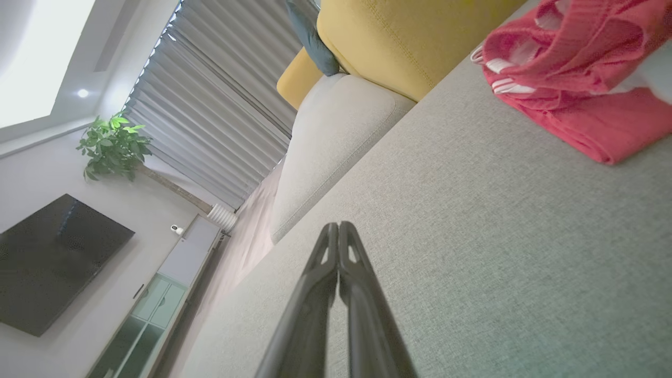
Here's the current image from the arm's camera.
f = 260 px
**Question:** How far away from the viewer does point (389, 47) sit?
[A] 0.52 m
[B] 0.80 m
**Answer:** A

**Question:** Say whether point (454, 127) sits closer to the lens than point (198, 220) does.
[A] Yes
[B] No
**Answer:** A

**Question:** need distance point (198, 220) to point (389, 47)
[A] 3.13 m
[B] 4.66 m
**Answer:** A

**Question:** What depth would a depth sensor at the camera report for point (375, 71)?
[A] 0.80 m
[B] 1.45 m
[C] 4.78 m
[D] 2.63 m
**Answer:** A

